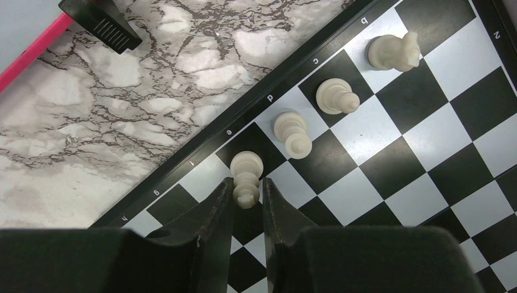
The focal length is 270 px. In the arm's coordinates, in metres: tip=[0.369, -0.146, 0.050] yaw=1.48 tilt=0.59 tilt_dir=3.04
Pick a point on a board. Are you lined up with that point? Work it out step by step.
Board: pixel (410, 163)
Spot straight below the gripper: (247, 183)
Offset right in the image: about 0.101 m
Offset up in the image: about 0.005 m
Image right, in the arm's axes = (cos(yaw), sin(yaw)) = (cos(1.48), sin(1.48)) = (0.091, 0.996)
Image up, in the arm's axes = (-sin(yaw), cos(yaw)) = (-0.996, 0.091)
Move = offset right * image right + offset up * image up = 0.101 * (0.091, 0.996) + 0.005 * (-0.996, 0.091) = (0.004, 0.101) m
Goal = tip + move = (0.369, -0.146) + (0.004, 0.101) = (0.373, -0.045) m
Distance to move = sqrt(0.004^2 + 0.101^2) = 0.101 m
Lined up (within 0.02 m)? 0.101 >= 0.02, so no
